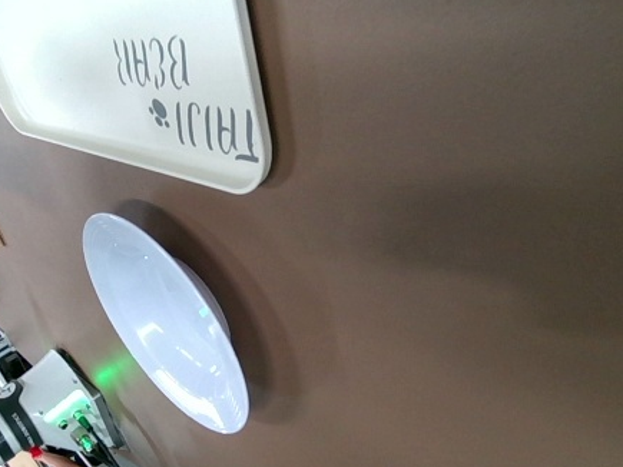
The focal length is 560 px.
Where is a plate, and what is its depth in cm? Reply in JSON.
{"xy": [165, 315], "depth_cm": 52.0}
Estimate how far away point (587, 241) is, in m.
0.20
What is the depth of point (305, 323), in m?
0.36
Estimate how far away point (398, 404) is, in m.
0.33
